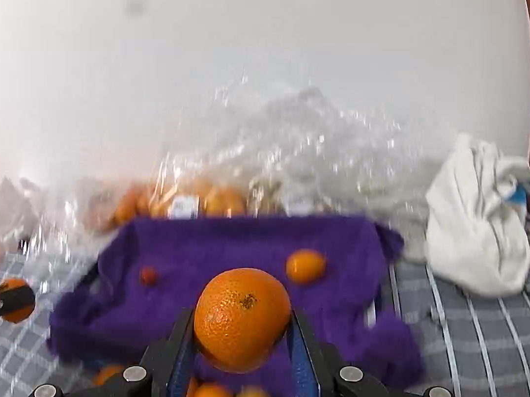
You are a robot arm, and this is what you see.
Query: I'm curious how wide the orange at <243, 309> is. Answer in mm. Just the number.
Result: 32
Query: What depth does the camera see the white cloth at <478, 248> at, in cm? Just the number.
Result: 22
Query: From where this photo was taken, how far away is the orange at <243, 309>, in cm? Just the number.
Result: 10
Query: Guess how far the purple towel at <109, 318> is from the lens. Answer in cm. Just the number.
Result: 31
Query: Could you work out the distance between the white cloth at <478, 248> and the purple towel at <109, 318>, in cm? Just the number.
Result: 39
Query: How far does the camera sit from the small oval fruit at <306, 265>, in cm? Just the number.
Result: 30
